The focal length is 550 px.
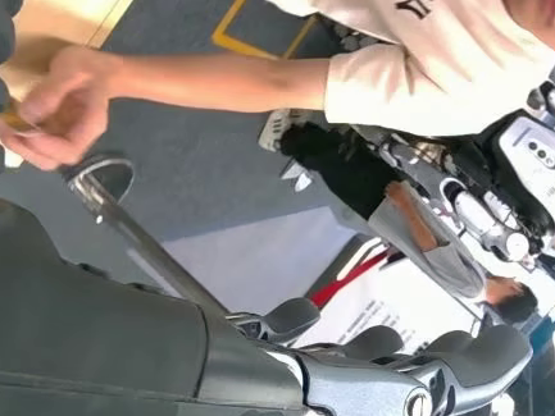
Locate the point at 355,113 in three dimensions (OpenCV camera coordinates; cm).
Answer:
(11.1, -13.3, 76.7)

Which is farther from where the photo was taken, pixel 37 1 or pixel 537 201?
pixel 537 201

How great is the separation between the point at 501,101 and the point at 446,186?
1.294m

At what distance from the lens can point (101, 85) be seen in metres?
0.576

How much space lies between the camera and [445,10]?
0.697 metres

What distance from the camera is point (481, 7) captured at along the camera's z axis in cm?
65.8

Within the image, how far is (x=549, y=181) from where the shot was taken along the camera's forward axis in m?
1.783

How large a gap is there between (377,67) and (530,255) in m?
1.367

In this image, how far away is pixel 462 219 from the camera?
1970mm

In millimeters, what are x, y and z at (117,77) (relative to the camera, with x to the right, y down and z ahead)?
(-157, -131, 588)

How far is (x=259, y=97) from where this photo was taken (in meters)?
0.718

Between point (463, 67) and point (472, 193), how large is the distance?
4.322ft

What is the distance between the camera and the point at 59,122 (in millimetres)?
567

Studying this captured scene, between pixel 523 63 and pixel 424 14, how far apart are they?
148 mm

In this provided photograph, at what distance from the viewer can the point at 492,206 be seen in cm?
190.9
